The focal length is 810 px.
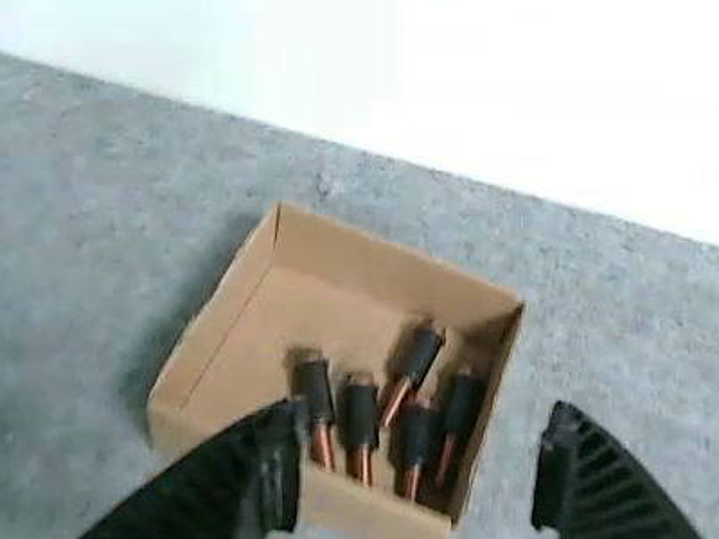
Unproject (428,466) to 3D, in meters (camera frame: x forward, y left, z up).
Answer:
(0.423, -0.036, -0.103)

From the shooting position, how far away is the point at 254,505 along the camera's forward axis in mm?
110

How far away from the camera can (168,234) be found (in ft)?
1.661

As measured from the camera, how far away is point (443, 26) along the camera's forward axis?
499mm

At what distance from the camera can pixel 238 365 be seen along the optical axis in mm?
453

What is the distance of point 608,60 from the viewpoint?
1.612ft

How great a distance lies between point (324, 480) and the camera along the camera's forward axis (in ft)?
1.208

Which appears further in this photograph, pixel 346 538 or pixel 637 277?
pixel 637 277

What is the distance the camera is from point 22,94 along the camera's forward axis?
22.22 inches

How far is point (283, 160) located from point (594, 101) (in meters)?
0.210

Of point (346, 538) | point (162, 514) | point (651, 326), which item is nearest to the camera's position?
point (162, 514)

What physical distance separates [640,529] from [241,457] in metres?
0.053

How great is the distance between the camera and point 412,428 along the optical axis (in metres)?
0.429

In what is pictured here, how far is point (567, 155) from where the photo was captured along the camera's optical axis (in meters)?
0.551

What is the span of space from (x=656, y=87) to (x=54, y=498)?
0.411m

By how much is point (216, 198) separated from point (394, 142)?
0.134m

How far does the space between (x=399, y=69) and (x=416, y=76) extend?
0.45 inches

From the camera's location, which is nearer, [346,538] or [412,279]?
[346,538]

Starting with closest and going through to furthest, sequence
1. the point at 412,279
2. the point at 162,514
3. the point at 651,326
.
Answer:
the point at 162,514, the point at 412,279, the point at 651,326

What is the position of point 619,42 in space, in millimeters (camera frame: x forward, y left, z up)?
(480, -154, 135)

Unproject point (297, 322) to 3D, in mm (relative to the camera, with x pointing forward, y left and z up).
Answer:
(479, 37, -31)

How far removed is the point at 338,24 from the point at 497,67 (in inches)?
4.08

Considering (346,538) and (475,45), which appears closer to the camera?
(346,538)
